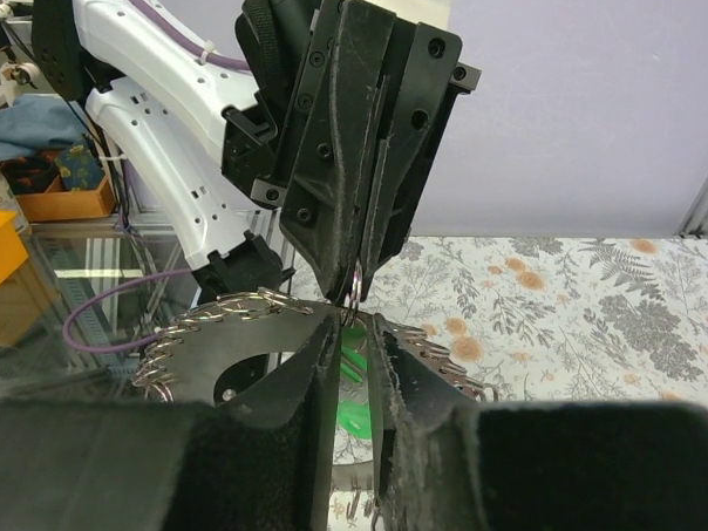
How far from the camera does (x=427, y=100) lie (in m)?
0.183

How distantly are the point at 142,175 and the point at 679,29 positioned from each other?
73.3cm

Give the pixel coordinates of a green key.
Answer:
(355, 419)

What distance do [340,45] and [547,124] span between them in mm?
645

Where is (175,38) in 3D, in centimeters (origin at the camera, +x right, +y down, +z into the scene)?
(-14.2, -18.0, 36.1)

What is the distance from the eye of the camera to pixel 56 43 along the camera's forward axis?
393 mm

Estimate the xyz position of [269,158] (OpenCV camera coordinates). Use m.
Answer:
(-0.057, -0.072, 0.309)

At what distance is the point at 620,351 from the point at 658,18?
18.21 inches

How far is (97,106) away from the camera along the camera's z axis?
1.414 ft

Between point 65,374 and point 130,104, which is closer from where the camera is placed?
point 130,104

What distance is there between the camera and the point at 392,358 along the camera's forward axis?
0.103 meters

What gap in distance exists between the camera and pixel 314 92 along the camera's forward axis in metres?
0.198

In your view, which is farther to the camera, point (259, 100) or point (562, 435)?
point (259, 100)

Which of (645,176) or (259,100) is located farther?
(645,176)

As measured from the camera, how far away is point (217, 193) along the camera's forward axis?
0.480 metres

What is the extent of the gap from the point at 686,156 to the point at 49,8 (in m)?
0.891

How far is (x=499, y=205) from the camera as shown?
817 millimetres

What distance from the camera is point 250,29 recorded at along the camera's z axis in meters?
0.271
